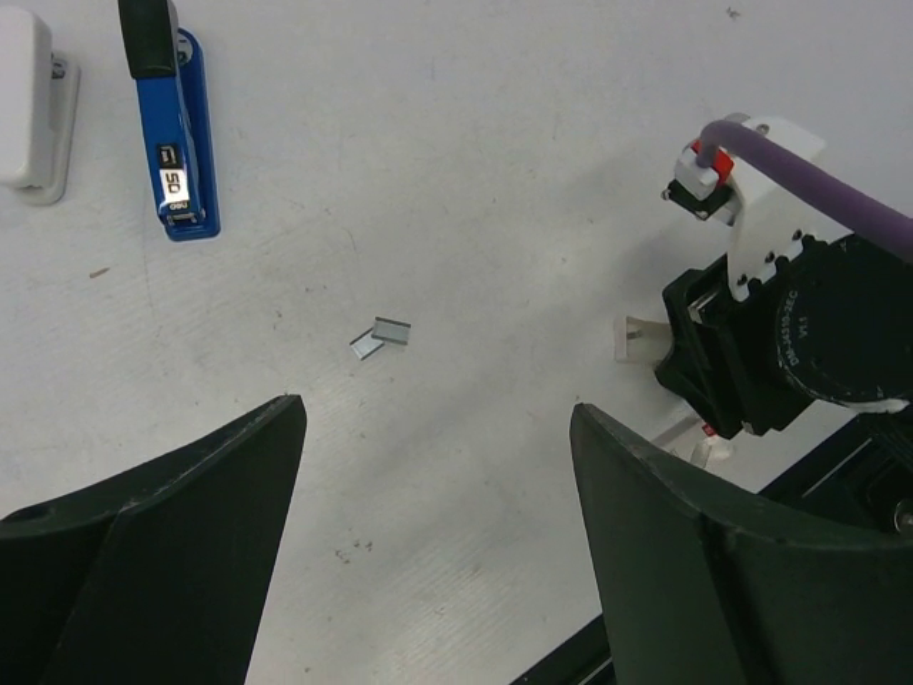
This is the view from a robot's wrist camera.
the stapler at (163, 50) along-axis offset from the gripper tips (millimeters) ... 255
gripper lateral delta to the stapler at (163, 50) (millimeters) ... 168 to the left
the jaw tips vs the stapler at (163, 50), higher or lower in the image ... lower
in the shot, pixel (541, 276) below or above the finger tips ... above
